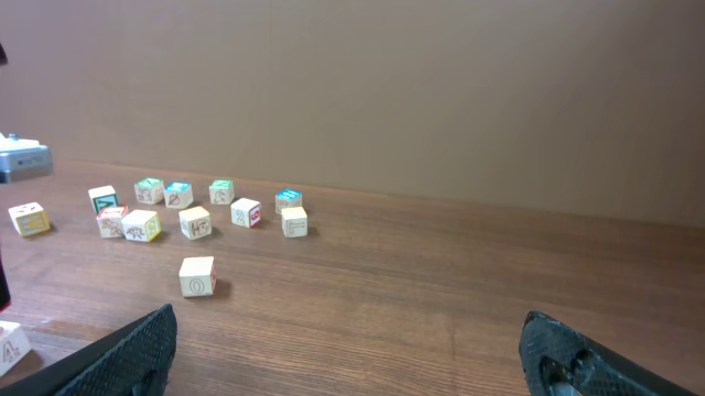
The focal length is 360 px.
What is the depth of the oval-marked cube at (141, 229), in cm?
46.5
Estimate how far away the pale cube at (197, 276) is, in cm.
37.0
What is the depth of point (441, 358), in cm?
31.6
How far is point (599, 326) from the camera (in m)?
0.362
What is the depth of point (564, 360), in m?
0.076
